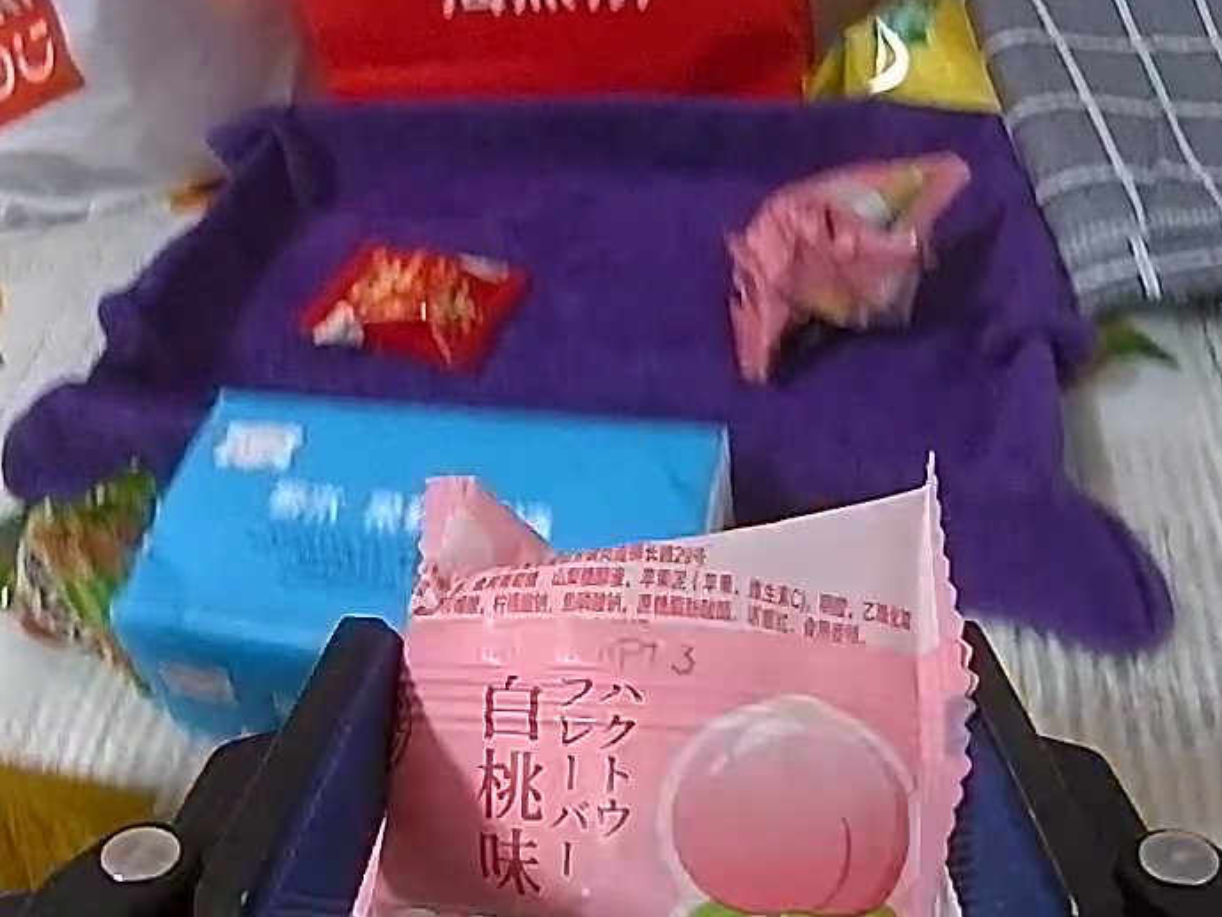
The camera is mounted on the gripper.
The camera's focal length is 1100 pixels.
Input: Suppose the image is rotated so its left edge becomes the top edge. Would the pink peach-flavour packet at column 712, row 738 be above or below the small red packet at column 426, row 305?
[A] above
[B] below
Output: B
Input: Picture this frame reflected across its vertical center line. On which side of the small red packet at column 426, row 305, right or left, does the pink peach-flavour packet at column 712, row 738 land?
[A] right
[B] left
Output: B
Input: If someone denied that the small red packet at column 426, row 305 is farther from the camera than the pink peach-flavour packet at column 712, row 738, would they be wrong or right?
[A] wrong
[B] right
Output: A
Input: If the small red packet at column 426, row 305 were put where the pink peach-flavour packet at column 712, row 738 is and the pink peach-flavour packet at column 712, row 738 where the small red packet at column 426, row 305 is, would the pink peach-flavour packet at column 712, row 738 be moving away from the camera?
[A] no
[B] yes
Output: B
